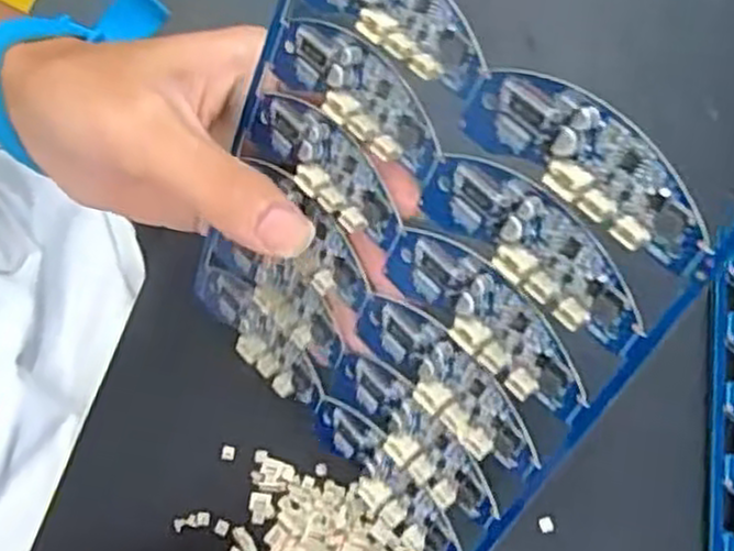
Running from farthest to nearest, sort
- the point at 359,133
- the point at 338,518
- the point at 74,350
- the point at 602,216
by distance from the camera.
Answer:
1. the point at 74,350
2. the point at 338,518
3. the point at 359,133
4. the point at 602,216

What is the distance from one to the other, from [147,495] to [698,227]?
9.55 inches

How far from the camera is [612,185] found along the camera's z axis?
0.173 metres

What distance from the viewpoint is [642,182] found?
0.552 feet

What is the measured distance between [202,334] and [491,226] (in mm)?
180

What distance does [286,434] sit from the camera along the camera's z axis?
12.94 inches

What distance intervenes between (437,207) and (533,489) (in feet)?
0.262

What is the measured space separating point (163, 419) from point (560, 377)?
0.192 meters

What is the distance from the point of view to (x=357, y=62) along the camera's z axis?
210 millimetres

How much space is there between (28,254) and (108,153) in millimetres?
278

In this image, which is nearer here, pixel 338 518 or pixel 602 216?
pixel 602 216

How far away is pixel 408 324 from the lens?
0.230 metres

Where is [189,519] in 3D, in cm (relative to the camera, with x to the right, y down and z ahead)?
(-6.7, 9.0, 32.5)

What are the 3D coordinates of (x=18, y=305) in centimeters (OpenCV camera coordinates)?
(-19.3, 1.4, 46.1)

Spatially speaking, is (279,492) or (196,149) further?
(279,492)

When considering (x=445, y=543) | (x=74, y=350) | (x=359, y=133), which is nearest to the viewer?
(x=359, y=133)

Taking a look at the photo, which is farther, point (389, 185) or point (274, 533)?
point (274, 533)

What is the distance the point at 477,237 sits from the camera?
20.3 centimetres

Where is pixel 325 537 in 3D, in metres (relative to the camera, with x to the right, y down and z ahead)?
(-0.014, 0.095, 0.317)

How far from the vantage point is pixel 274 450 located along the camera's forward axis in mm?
328

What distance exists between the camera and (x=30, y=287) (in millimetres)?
469

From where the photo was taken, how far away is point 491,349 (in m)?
0.208

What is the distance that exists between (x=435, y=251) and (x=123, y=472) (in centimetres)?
18.2
